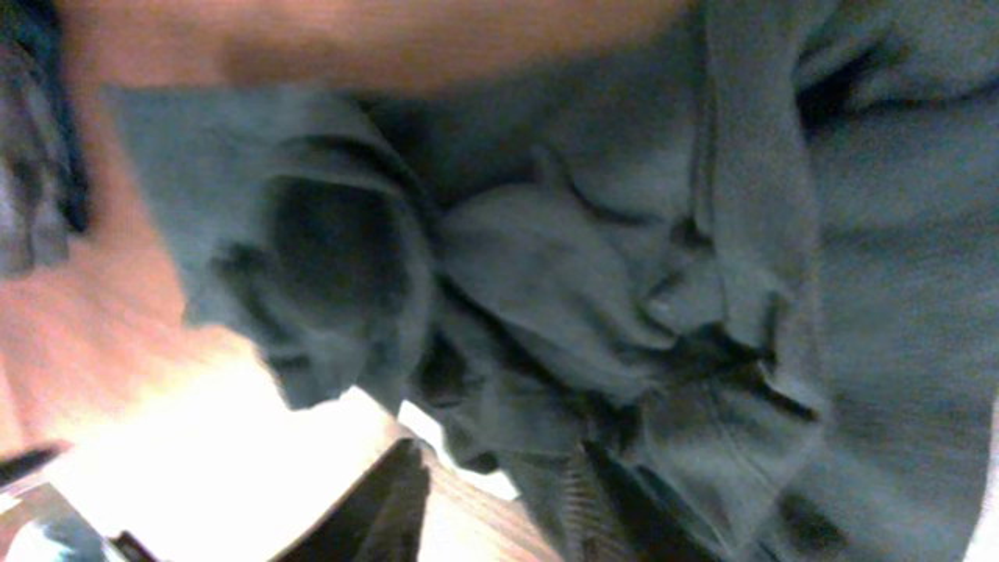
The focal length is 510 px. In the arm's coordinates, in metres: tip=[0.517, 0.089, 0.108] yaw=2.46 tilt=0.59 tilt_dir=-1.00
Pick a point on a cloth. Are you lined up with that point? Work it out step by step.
Cloth: at (667, 267)
Where the gripper would land: (636, 332)
Offset right in the picture ≈ 0.007 m
Offset up in the picture ≈ 0.022 m
Picture right, in the arm's axes = (cos(yaw), sin(yaw)) = (cos(2.46), sin(2.46)) = (-0.777, 0.630)
Picture up, in the arm's axes = (-sin(yaw), cos(yaw)) = (-0.630, -0.777)
Move = offset right × picture right + offset up × picture up = 0.007 × (-0.777, 0.630) + 0.022 × (-0.630, -0.777) = (-0.019, -0.013) m
New position = tip + move = (0.517, 0.089) + (-0.019, -0.013) = (0.498, 0.076) m
Distance to move = √((-0.019)² + (-0.013)²) = 0.023 m
Lined up (within 0.02 m)? 0.023 ≥ 0.02, so no
